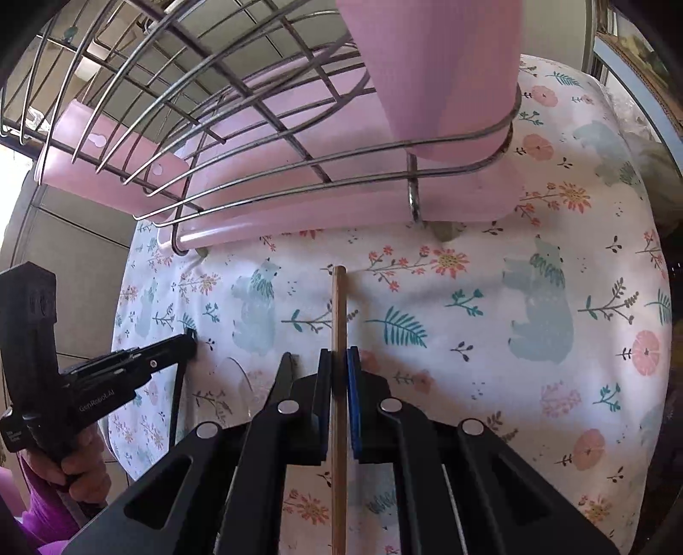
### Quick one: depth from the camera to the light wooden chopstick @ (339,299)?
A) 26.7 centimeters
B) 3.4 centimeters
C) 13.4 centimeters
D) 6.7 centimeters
C

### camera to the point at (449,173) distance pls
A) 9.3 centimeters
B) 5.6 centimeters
A

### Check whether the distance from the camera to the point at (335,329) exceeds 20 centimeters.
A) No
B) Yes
A

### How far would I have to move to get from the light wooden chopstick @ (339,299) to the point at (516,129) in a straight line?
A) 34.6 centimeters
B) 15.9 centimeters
B

